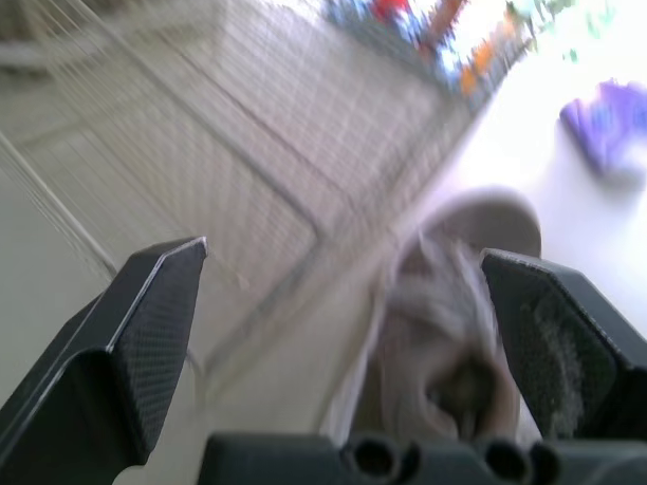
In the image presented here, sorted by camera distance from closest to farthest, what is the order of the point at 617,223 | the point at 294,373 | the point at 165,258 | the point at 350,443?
1. the point at 350,443
2. the point at 165,258
3. the point at 294,373
4. the point at 617,223

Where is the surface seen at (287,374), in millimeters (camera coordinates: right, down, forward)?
(-24, 87, 273)

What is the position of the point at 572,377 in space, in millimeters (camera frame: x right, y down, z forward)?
(41, 22, 68)

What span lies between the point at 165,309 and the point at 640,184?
0.555 m

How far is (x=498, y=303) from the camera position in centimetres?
9.7

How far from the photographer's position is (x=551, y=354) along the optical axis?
2.90 inches

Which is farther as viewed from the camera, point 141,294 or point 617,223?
point 617,223

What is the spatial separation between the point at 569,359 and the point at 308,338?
229mm

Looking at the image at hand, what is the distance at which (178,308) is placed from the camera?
8.3 cm

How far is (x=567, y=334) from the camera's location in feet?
0.227

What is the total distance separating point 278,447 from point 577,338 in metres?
0.050

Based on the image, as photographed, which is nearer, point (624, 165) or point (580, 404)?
point (580, 404)

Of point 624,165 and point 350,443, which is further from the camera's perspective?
point 624,165

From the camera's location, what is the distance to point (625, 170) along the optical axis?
47.3 centimetres

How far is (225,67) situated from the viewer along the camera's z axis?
400mm

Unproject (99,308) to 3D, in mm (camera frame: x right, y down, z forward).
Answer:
(-35, 10, 64)

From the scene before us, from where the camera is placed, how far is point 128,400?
0.204 feet

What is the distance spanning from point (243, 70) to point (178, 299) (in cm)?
37.2

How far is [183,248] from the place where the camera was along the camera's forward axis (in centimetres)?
8.8

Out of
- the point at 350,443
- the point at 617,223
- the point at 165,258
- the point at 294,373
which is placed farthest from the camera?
the point at 617,223

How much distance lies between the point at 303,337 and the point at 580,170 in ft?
1.222

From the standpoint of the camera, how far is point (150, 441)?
6.9 cm
